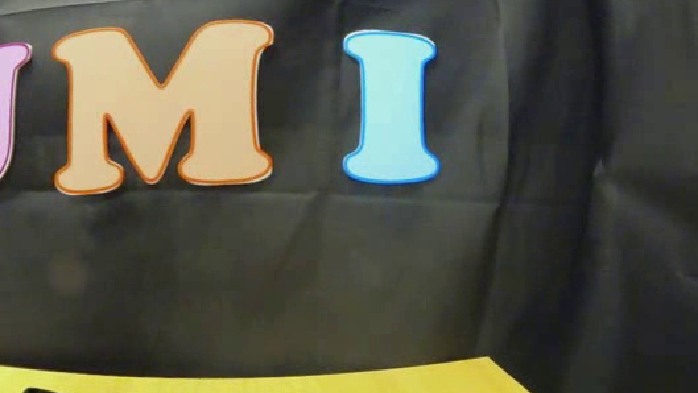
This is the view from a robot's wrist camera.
I wonder if the surface at column 604, row 141 is further away from the camera than the surface at column 127, row 19. (Y/N) -> Y
What's the camera depth reading for the surface at column 111, row 106, in millimetres? Number only. -> 618
How far does the surface at column 263, row 37 lie from the point of view of this shot, in millimetres? Number only. -> 674
Depth-wise, which is further back, the surface at column 459, row 387 or the surface at column 405, row 211? -> surface at column 405, row 211
How far does the camera sit from the surface at column 611, row 65, in millimetres? Number only. -> 814
If you stretched a string from the surface at column 111, row 106 straight to the surface at column 127, row 19, how long would it be, in millimetres? Number only. -> 181
how far apart the surface at column 405, row 211 and the surface at column 611, row 65
(in millimetres) Number only. -> 629
